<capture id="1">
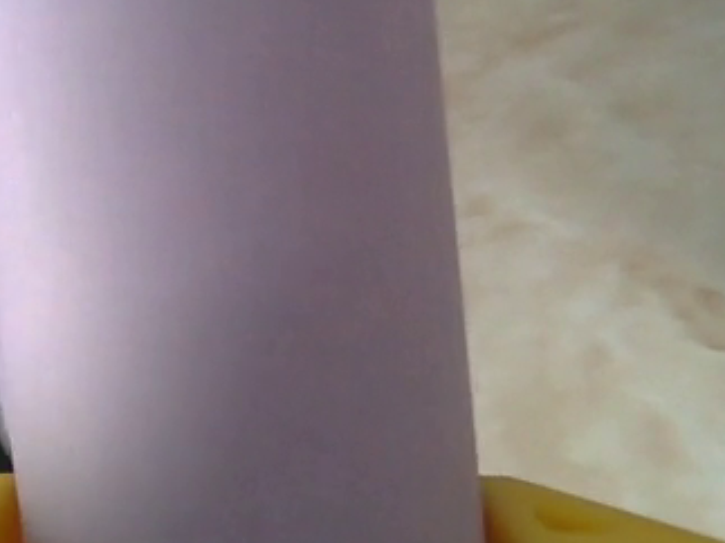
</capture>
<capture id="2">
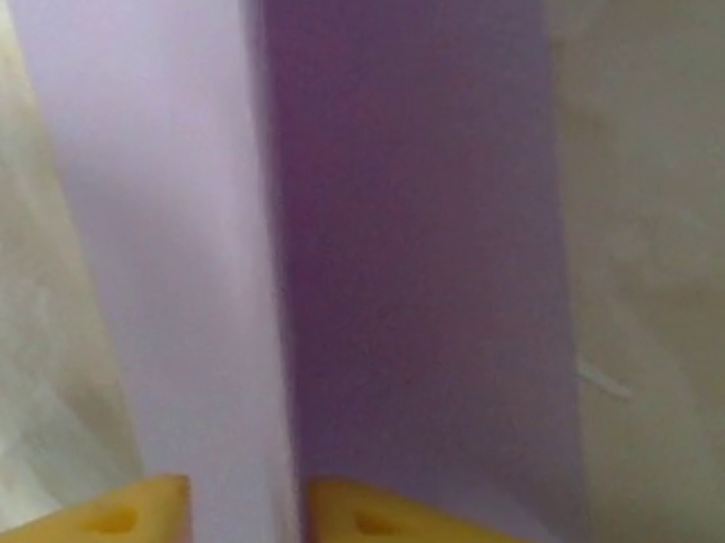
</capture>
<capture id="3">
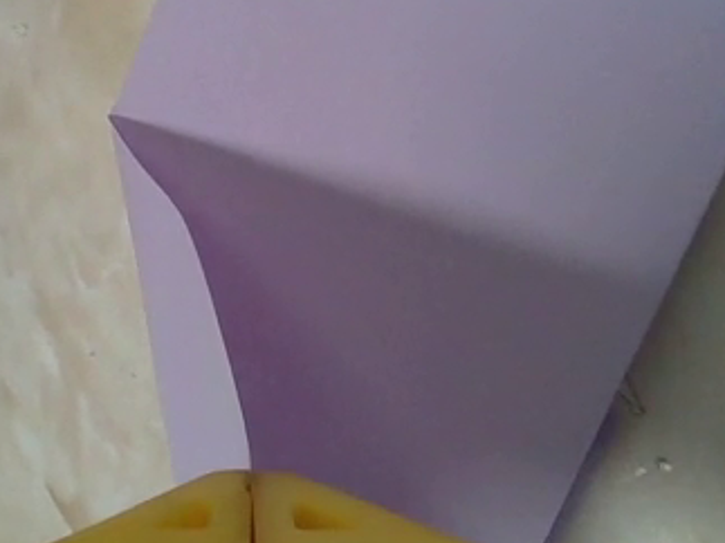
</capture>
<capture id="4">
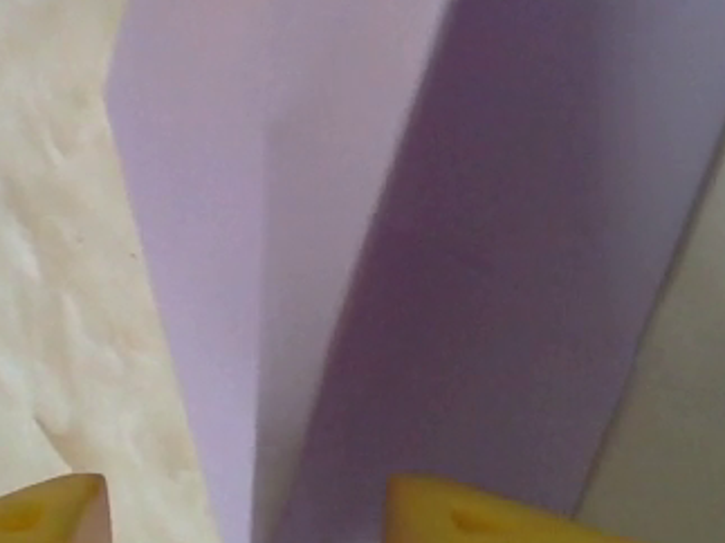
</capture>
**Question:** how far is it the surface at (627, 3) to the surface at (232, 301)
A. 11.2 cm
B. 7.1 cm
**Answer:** B. 7.1 cm

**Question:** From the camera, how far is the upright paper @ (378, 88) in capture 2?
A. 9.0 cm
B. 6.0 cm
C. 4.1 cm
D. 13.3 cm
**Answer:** A. 9.0 cm

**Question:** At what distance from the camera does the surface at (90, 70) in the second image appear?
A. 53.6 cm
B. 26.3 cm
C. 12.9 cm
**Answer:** C. 12.9 cm

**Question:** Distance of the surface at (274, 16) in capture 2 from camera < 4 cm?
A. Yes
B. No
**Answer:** B. No

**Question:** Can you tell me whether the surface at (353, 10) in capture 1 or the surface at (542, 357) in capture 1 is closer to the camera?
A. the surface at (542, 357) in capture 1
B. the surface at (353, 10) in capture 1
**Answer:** B. the surface at (353, 10) in capture 1

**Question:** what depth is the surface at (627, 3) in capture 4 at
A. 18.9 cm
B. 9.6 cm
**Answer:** B. 9.6 cm

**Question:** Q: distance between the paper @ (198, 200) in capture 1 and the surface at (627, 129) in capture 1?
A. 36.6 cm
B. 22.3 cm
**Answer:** A. 36.6 cm

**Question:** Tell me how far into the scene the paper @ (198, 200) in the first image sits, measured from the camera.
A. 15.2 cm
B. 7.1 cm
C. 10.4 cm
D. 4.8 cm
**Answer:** B. 7.1 cm

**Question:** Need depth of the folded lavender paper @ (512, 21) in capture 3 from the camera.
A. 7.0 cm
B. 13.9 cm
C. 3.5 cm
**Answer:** B. 13.9 cm

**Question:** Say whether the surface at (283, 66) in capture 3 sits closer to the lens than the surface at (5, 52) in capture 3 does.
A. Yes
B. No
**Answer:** A. Yes

